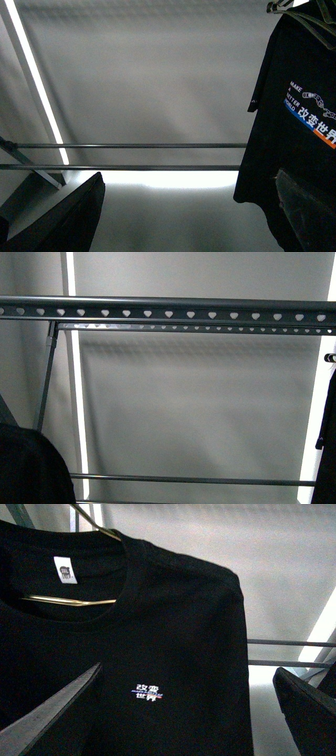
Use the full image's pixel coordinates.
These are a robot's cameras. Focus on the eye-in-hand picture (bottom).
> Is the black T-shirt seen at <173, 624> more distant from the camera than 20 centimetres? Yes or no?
yes
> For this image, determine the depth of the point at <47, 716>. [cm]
approx. 6.5 centimetres
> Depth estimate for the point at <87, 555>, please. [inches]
approx. 8.6 inches
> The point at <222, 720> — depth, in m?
approx. 0.274 metres
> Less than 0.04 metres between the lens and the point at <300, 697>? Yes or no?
no
